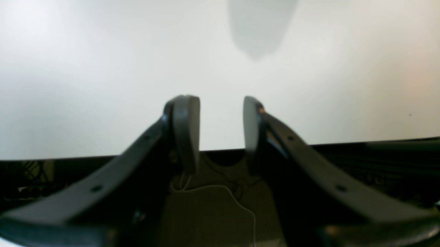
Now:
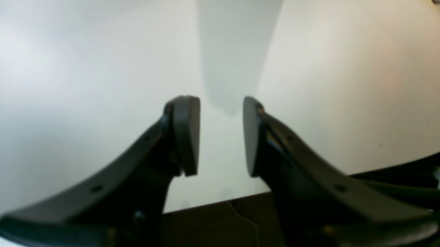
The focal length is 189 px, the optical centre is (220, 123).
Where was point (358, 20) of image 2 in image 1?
out of view
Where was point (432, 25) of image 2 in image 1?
out of view
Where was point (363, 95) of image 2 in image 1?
[395, 61]
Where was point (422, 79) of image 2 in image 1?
out of view
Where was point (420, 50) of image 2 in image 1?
out of view
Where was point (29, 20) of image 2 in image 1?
out of view
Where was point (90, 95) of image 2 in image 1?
[104, 14]
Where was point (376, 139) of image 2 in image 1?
[406, 108]
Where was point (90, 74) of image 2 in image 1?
out of view
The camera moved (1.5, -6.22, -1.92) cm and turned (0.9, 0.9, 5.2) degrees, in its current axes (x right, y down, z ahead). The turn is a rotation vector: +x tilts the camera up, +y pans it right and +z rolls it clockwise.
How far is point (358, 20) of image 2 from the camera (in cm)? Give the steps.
Same point in image 1: out of view, so can't triangulate
Estimated depth ≈ 30.0 cm
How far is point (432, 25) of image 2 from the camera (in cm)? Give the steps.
Same point in image 1: out of view, so can't triangulate
Estimated depth ≈ 34.5 cm
